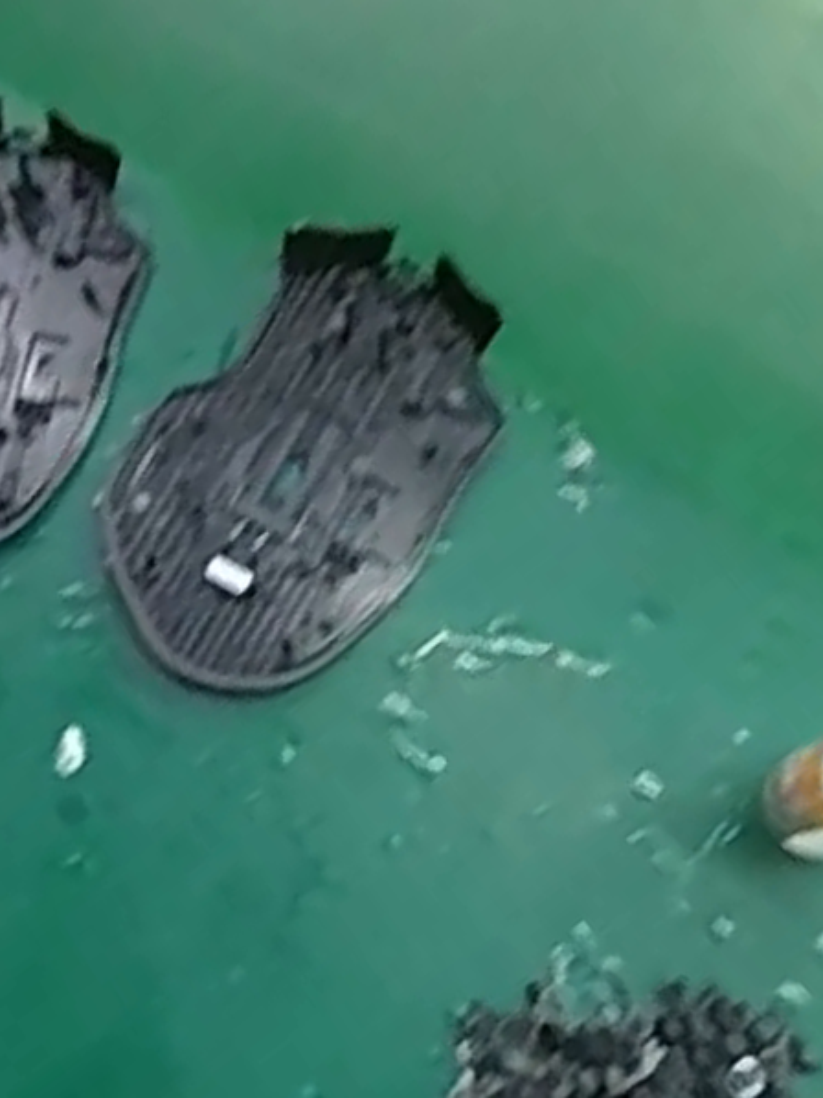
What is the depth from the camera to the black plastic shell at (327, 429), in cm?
33.8
